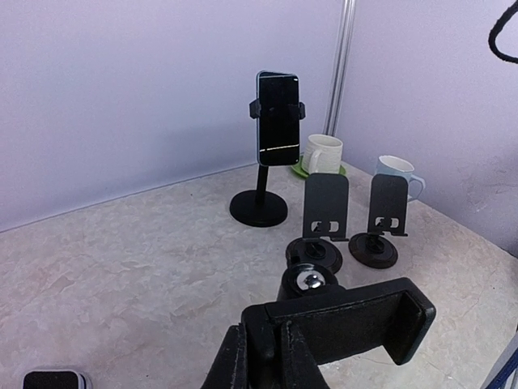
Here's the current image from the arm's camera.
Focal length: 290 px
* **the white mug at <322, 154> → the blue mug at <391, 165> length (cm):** 17
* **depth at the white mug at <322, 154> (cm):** 67
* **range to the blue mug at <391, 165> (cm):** 58
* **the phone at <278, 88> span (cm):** 14
